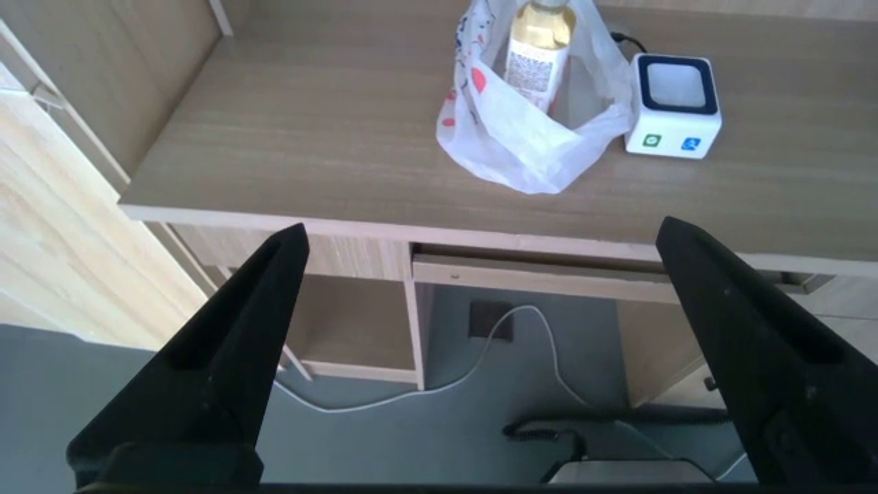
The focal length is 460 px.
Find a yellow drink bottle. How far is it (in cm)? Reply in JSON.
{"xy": [535, 48], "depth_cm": 44.7}
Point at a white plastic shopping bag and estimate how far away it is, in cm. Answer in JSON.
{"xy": [528, 137], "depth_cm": 44.1}
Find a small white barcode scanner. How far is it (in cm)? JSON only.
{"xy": [675, 103], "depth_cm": 49.9}
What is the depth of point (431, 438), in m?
1.010
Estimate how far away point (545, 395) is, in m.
1.063
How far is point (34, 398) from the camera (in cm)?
105.9
